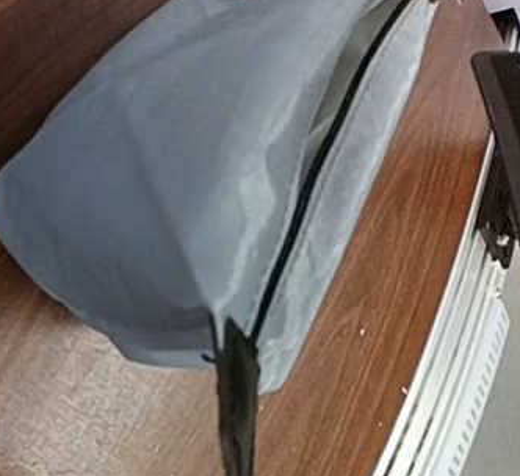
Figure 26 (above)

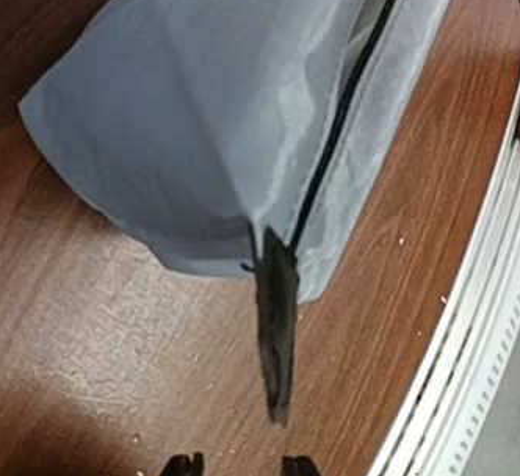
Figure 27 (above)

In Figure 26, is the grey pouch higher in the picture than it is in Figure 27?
No

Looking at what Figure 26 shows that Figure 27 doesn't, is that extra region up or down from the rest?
Up

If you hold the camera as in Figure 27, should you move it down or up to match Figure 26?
Up

